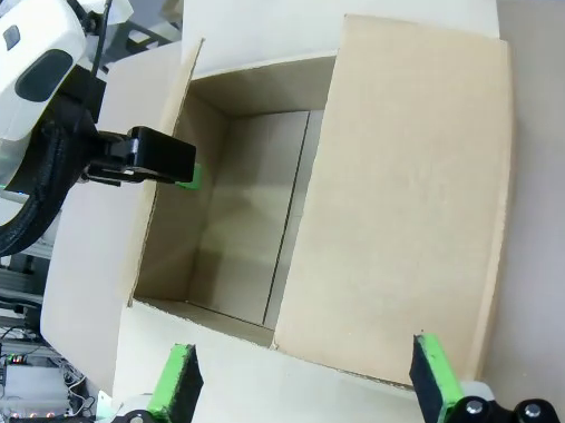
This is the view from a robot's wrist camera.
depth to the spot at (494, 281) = 21.1 centimeters
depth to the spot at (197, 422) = 31.5 centimeters
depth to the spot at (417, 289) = 22.1 centimeters
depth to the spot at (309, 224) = 24.7 centimeters
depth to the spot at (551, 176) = 29.3 centimeters
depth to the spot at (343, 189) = 24.5 centimeters
